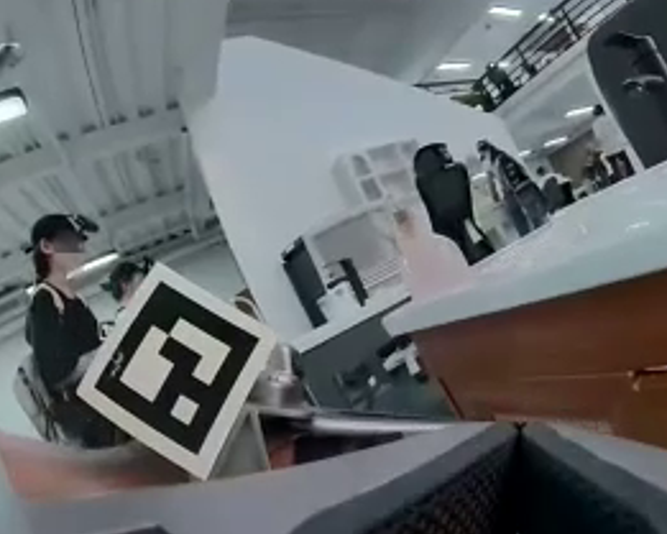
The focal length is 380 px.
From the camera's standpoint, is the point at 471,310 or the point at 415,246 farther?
the point at 415,246

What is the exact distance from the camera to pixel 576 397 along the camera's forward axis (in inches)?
10.36

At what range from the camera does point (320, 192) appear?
153.55 inches

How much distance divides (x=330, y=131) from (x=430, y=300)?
4.12 meters

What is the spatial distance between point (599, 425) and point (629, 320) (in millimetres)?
117

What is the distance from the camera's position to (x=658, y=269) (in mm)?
150

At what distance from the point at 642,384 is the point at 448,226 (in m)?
2.09

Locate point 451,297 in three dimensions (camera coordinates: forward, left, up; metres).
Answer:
(0.341, -0.103, -0.029)

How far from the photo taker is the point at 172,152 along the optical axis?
408.1 centimetres

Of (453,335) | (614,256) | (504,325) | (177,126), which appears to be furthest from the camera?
(177,126)

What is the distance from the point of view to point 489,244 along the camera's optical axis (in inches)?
90.41

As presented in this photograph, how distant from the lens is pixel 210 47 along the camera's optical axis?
8.423 feet

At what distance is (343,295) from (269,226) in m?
2.12

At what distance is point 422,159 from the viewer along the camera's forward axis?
2221 millimetres

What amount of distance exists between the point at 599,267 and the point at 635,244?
30 millimetres

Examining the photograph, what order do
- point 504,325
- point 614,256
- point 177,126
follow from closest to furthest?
point 614,256 < point 504,325 < point 177,126

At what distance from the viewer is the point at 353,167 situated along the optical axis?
163.74 inches

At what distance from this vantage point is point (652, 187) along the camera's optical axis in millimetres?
343

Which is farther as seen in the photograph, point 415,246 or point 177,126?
point 177,126

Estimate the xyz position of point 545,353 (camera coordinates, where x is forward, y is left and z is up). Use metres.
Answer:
(0.275, -0.163, -0.075)

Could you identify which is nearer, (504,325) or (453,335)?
(504,325)

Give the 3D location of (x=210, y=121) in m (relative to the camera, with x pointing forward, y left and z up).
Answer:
(3.478, 1.120, 1.214)

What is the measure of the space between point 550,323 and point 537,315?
12 mm
